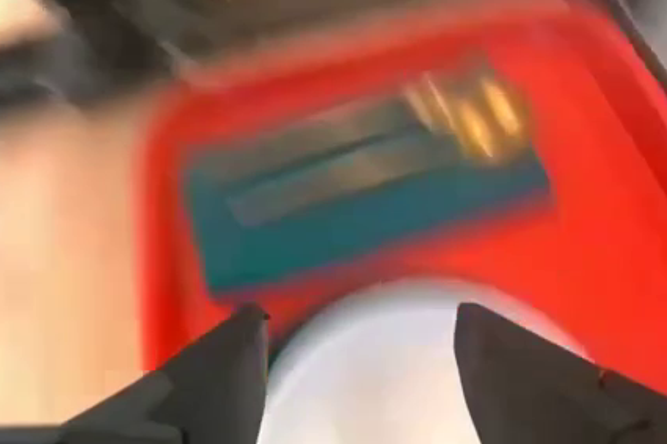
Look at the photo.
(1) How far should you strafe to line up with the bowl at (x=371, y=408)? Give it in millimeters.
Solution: 24 millimeters to the right
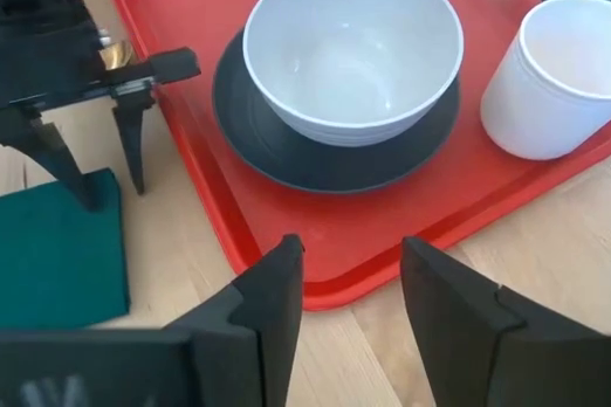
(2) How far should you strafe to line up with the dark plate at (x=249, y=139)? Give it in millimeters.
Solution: 62 millimeters to the left
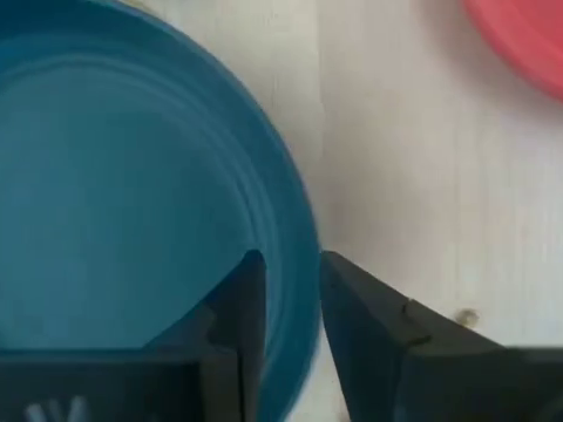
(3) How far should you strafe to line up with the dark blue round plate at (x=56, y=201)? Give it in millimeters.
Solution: 89 millimeters to the left
